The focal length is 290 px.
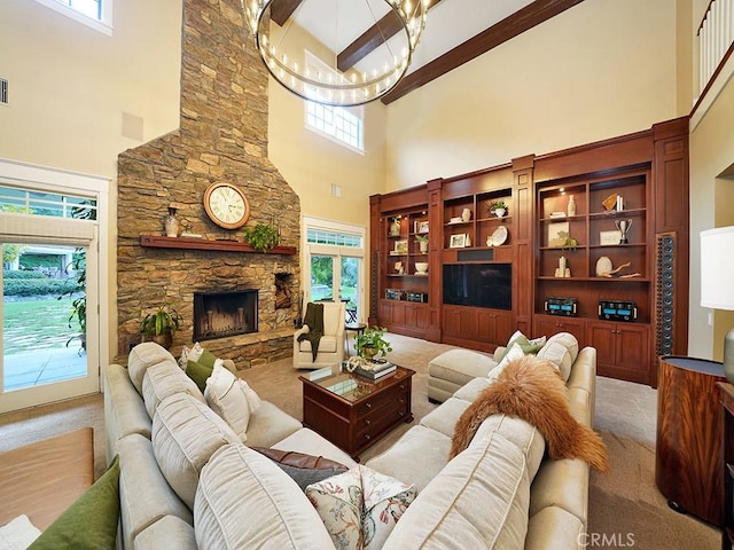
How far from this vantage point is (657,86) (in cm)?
375

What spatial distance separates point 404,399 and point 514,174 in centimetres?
397

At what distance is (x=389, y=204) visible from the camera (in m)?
6.41

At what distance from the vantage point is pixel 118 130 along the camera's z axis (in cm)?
347

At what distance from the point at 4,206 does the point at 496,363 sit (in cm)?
506

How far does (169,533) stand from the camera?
2.47 feet

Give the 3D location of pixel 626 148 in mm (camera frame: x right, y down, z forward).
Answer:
(3391, -1654, 3771)

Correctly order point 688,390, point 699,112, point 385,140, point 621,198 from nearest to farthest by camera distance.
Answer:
point 688,390, point 699,112, point 621,198, point 385,140

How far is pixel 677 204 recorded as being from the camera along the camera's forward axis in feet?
11.2

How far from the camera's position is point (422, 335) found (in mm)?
5812

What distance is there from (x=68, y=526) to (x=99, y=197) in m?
3.90

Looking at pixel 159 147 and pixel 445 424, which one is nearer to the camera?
pixel 445 424

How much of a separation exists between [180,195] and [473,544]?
459 cm

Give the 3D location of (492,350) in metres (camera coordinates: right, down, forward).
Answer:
(2.12, 1.27, 4.89)

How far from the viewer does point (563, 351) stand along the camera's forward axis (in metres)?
2.03

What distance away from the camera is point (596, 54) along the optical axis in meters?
4.18

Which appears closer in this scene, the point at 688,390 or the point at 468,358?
the point at 688,390

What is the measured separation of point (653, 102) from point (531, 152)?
1.44 m

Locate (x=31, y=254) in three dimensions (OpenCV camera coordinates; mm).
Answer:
(-3458, -207, 2979)

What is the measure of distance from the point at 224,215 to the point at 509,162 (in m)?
4.63

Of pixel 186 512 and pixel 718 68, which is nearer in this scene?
pixel 186 512

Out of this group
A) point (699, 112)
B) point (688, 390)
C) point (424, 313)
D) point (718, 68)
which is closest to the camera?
point (688, 390)

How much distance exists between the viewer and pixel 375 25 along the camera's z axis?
16.2 feet
